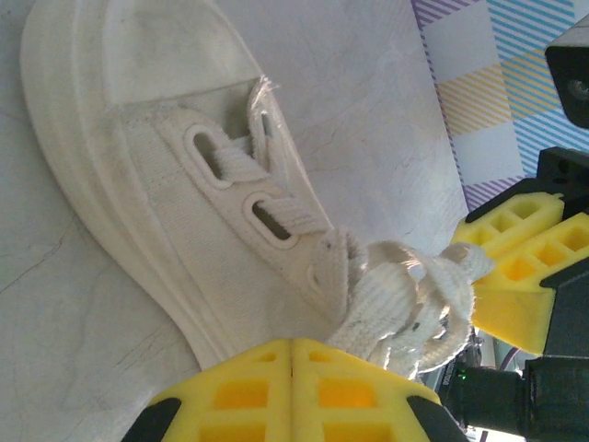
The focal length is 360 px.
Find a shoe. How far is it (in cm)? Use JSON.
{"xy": [167, 143], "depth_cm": 11.5}
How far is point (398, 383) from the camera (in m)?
0.067
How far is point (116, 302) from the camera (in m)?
0.142
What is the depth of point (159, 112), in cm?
11.3
